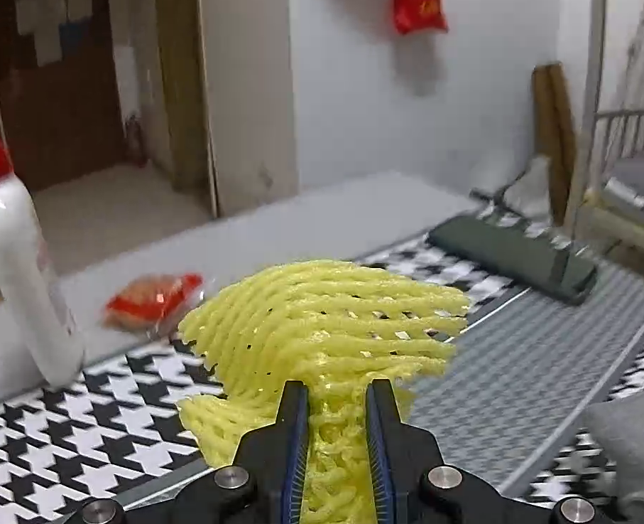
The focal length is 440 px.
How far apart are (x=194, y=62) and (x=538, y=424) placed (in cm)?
271.8

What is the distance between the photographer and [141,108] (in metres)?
3.173

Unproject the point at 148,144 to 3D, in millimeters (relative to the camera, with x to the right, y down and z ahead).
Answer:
(-1414, -959, 3275)

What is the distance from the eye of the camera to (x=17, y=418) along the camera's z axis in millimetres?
238

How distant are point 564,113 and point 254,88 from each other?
157.9cm

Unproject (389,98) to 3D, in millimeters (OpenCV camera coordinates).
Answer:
(233, -576, 1453)

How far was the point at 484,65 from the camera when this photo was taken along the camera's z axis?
1649 mm

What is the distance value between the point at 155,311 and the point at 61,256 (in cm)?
220.8

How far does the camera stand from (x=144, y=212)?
8.225 ft

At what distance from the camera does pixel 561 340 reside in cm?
28.7

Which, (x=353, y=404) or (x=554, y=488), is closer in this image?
(x=353, y=404)

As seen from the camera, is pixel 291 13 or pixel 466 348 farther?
pixel 291 13

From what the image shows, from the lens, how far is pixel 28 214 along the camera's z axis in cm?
23.3

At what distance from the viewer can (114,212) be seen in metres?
2.548

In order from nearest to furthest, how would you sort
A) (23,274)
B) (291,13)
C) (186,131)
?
(23,274), (291,13), (186,131)

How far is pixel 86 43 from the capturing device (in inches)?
111.21

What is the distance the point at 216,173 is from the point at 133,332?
1870 millimetres

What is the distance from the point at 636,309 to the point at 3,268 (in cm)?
48.3

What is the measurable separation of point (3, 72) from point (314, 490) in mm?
3811

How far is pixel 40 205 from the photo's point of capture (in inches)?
110.41

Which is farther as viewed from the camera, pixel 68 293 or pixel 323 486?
pixel 68 293

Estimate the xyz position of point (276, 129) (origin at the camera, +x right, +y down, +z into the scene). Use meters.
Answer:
(-0.154, -0.448, 1.425)

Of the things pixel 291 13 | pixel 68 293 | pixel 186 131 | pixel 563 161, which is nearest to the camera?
pixel 68 293
